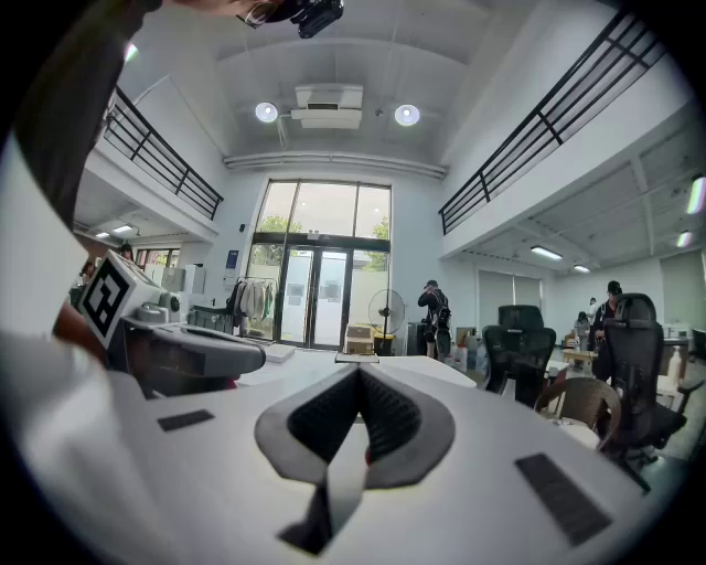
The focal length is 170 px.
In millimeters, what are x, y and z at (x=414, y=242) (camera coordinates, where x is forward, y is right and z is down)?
(4016, 1400, -939)

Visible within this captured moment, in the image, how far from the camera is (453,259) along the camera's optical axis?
4.032m

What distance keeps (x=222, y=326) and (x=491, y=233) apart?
5.469 metres

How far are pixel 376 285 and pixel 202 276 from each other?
4.499m

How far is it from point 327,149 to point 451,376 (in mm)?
5543

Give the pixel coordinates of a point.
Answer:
[360, 371]

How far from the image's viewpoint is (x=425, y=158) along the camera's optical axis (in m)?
4.230

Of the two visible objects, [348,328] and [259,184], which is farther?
[259,184]

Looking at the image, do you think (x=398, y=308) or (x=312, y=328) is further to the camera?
(x=312, y=328)

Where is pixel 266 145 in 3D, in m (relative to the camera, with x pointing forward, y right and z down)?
(3.880, -2.796, -4.095)

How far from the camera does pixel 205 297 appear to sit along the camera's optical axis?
339.0 cm

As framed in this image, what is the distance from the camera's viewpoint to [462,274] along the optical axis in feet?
13.137

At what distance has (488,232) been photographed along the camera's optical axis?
2.336m

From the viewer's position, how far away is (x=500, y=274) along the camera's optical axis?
13.785ft

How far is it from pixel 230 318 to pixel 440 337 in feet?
14.274

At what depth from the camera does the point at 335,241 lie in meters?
4.064

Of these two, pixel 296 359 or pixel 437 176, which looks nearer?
pixel 296 359

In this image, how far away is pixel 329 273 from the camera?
3.988 meters
